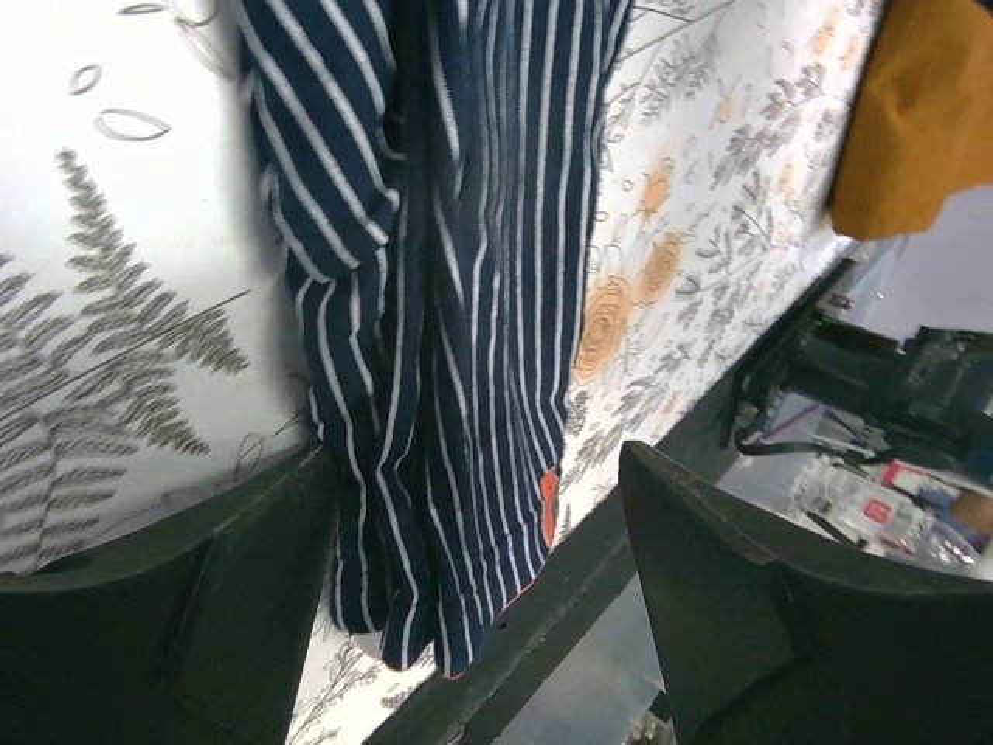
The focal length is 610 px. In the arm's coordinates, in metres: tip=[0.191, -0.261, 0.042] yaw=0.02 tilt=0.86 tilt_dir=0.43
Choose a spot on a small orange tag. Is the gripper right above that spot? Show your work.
Small orange tag: at (550, 481)
Going straight down, the gripper lands at: (478, 451)
Gap right in the image ≈ 0.034 m
Gap up in the image ≈ -0.035 m
Image right, in the arm's axes = (cos(yaw), sin(yaw)) = (cos(0.02), sin(0.02)) = (1.000, 0.020)
Image up, in the arm's axes = (-sin(yaw), cos(yaw)) = (-0.020, 1.000)
Move = gap right × image right + gap up × image up = 0.034 × (1.000, 0.020) + (-0.035) × (-0.020, 1.000) = (0.035, -0.034) m
New position = tip + move = (0.191, -0.261) + (0.035, -0.034) = (0.226, -0.295) m
Length of the move = √(0.035² + (-0.034)²) = 0.049 m
Lined up (within 0.02 m)? 0.049 ≥ 0.02, so no
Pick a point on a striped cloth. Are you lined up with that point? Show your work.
Striped cloth: at (425, 128)
Going straight down, the gripper lands at: (478, 451)
Gap right in the image ≈ -0.006 m
Gap up in the image ≈ 0.074 m
Image right, in the arm's axes = (cos(yaw), sin(yaw)) = (cos(0.02), sin(0.02)) = (1.000, 0.020)
Image up, in the arm's axes = (-sin(yaw), cos(yaw)) = (-0.020, 1.000)
Move = gap right × image right + gap up × image up = -0.006 × (1.000, 0.020) + 0.074 × (-0.020, 1.000) = (-0.007, 0.074) m
New position = tip + move = (0.191, -0.261) + (-0.007, 0.074) = (0.184, -0.187) m
Length of the move = √((-0.007)² + 0.074²) = 0.074 m
Lined up (within 0.02 m)? 0.074 ≥ 0.02, so no
